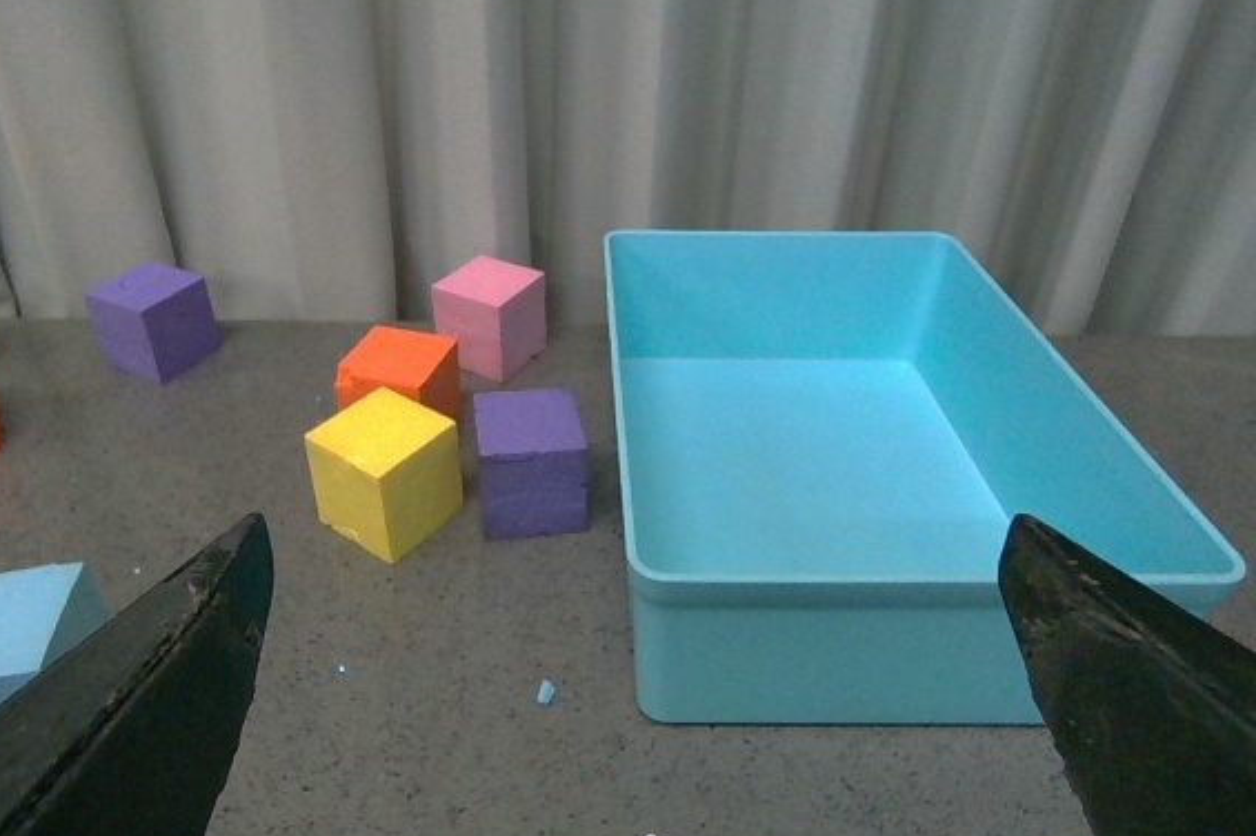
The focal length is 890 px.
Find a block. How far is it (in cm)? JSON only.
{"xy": [383, 461], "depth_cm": 45.0}
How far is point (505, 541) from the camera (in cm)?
48.7
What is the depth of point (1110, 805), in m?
0.082
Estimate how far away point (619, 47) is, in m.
0.633
